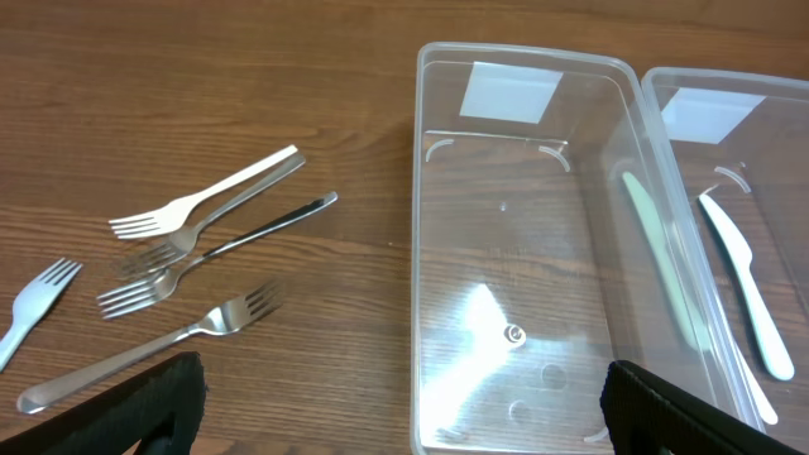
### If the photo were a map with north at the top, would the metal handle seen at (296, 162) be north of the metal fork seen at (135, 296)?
yes

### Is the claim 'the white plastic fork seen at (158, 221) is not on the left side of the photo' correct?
no

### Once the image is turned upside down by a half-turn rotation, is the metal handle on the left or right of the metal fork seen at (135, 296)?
left

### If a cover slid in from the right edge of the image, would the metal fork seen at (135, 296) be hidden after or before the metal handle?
after

